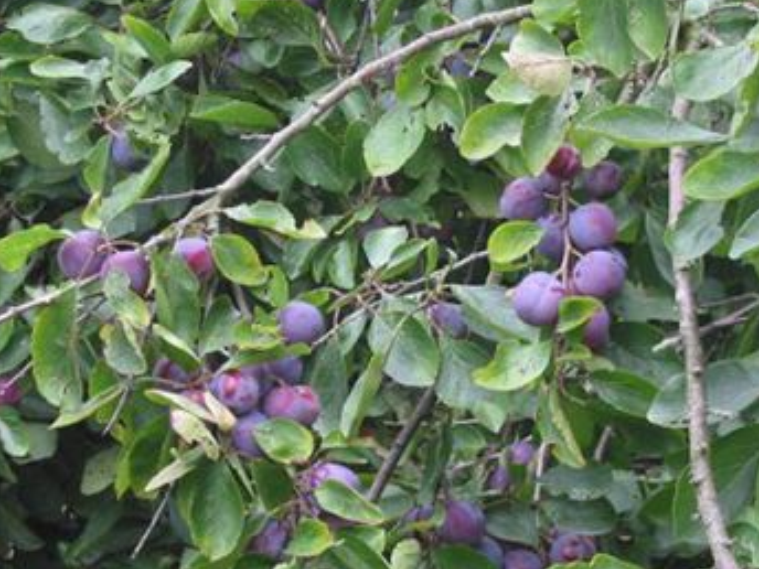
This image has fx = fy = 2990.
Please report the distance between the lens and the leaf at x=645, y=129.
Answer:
Somewhere near 1.37 m.
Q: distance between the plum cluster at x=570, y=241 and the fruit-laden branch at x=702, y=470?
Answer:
About 0.20 m.
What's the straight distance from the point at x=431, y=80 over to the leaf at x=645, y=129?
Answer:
It comes to 0.28 m.
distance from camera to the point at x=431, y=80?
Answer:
About 1.62 m from the camera.
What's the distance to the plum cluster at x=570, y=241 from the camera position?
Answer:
Somewhere near 1.50 m.
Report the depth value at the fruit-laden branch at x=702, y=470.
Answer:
Roughly 1.35 m from the viewpoint.
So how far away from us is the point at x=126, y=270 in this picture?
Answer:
That's 1.46 m.
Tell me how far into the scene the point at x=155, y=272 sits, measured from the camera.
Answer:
The camera is 1.46 m from the point at x=155, y=272.
